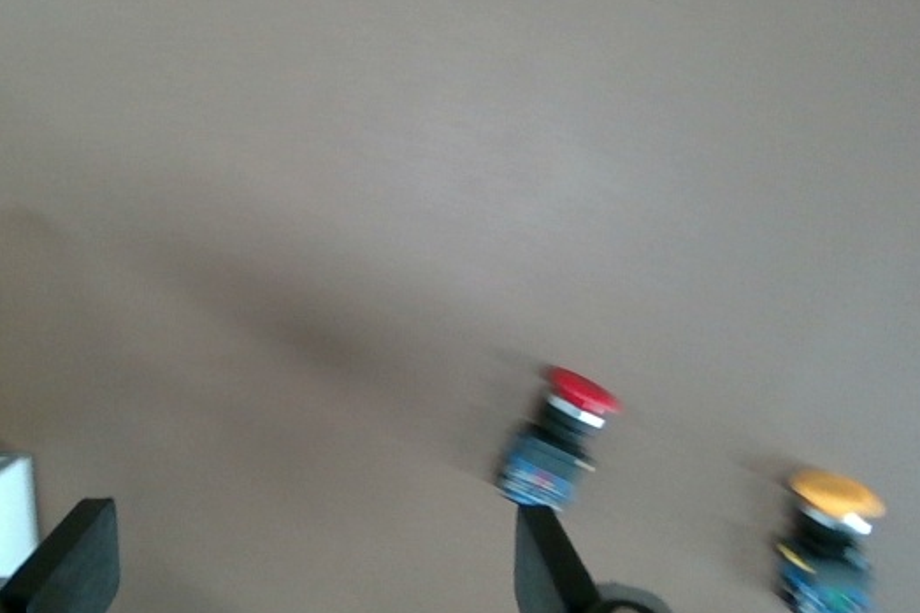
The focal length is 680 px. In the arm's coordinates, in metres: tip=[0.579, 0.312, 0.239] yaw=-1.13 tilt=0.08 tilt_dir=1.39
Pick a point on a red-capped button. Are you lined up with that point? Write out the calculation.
Red-capped button: at (576, 389)
Spot straight below the gripper: (372, 345)
Offset right in the picture ≈ 0.114 m
Offset up in the picture ≈ -0.021 m
Picture right, in the arm's axes = (cos(yaw), sin(yaw)) = (cos(-1.13), sin(-1.13)) = (0.427, -0.904)
Picture up, in the arm's axes = (-sin(yaw), cos(yaw)) = (0.904, 0.427)
Move = offset right × picture right + offset up × picture up = 0.114 × (0.427, -0.904) + (-0.021) × (0.904, 0.427) = (0.030, -0.112) m
Target = tip + move = (0.579, 0.312) + (0.030, -0.112) = (0.609, 0.200) m
Length of the move = √(0.030² + (-0.112)²) = 0.116 m
Lined up (within 0.02 m)? 0.116 ≥ 0.02, so no
